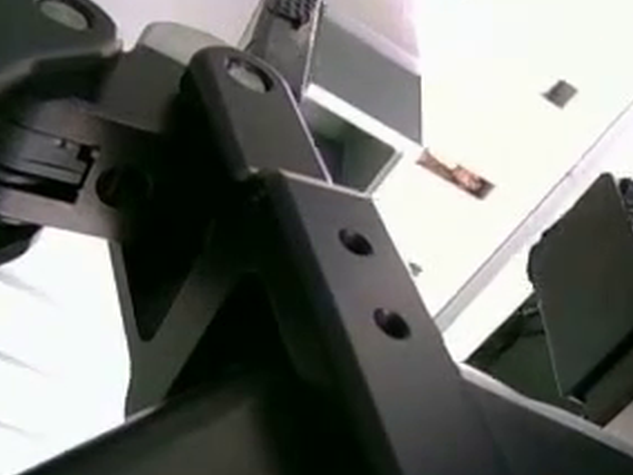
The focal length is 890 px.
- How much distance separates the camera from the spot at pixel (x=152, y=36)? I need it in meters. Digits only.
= 0.131
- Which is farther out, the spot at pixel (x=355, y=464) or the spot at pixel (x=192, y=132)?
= spot at pixel (x=192, y=132)
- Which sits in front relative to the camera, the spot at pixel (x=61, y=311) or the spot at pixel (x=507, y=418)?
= spot at pixel (x=507, y=418)
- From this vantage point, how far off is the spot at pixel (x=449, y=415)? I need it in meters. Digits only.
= 0.078
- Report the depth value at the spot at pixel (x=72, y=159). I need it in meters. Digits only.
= 0.110
